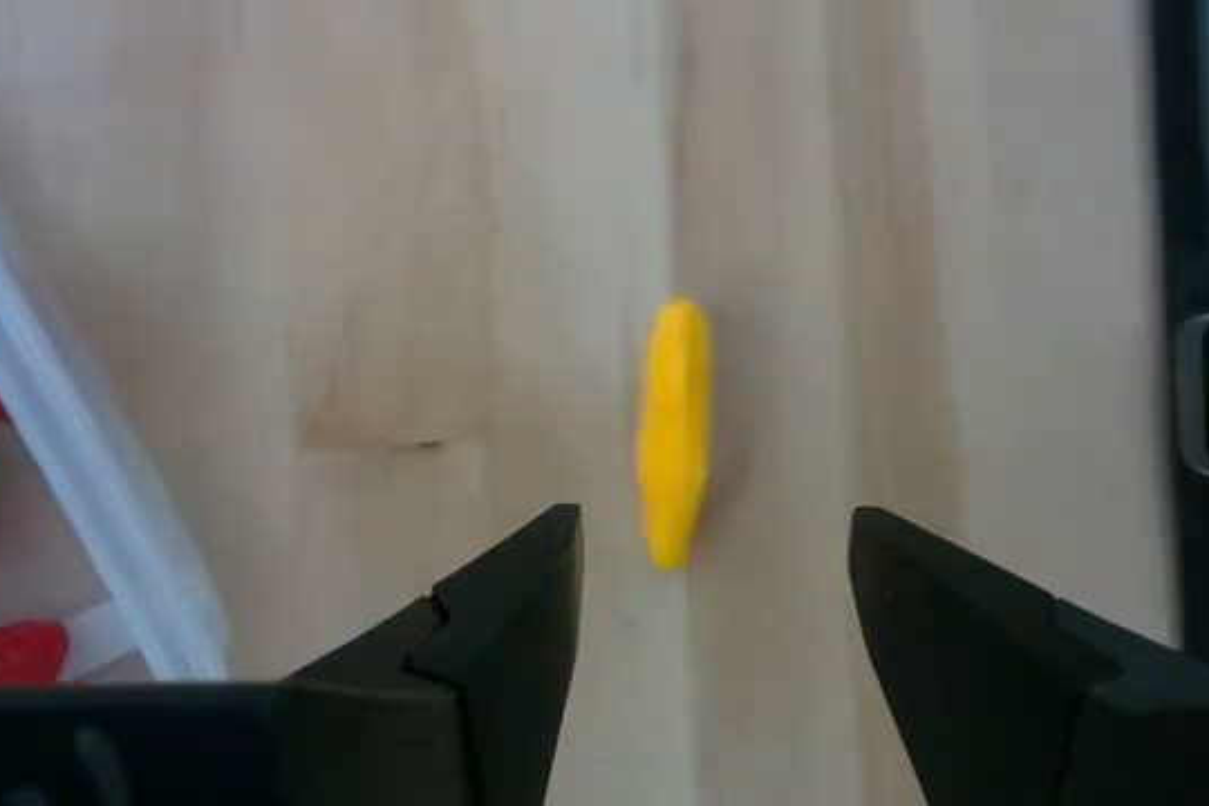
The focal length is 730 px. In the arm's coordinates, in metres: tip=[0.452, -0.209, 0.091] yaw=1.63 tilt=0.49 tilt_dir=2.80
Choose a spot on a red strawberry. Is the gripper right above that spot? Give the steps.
Red strawberry: at (12, 657)
Going straight down, the gripper lands at: (639, 516)
Gap right in the image ≈ -0.130 m
Gap up in the image ≈ -0.026 m
Image right, in the arm's axes = (cos(yaw), sin(yaw)) = (cos(1.63), sin(1.63)) = (-0.059, 0.998)
Image up, in the arm's axes = (-sin(yaw), cos(yaw)) = (-0.998, -0.059)
Move = gap right * image right + gap up * image up = -0.130 * (-0.059, 0.998) + (-0.026) * (-0.998, -0.059) = (0.034, -0.128) m
Target = tip + move = (0.452, -0.209) + (0.034, -0.128) = (0.486, -0.337) m
Distance to move = sqrt(0.034^2 + (-0.128)^2) = 0.132 m
Lined up (within 0.02 m)? 0.132 >= 0.02, so no
